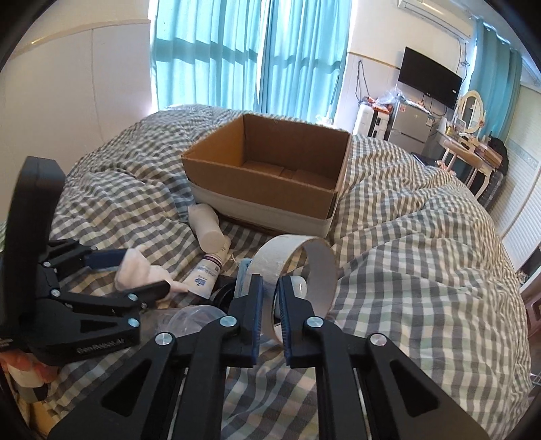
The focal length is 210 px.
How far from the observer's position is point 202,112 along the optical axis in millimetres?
677

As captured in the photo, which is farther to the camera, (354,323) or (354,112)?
(354,112)

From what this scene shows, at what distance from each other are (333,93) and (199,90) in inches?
60.12

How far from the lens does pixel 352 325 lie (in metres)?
0.141

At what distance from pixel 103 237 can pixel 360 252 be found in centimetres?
32.8

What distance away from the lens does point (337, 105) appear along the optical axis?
1.944 m

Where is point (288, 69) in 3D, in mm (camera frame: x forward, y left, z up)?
(1857, -198, 1780)

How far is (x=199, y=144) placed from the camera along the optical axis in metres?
0.295

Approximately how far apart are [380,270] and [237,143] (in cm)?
34.4

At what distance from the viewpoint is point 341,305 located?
178mm

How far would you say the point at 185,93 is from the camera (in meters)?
1.083

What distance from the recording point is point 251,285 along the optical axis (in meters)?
0.107

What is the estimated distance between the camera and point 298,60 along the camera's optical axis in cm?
175.7

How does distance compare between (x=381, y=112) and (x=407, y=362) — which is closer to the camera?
(x=407, y=362)

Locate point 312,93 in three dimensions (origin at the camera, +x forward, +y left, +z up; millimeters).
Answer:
(2010, -477, 1525)

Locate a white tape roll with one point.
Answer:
(297,266)

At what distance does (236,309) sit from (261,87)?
100.39 inches

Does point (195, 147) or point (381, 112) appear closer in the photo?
point (195, 147)
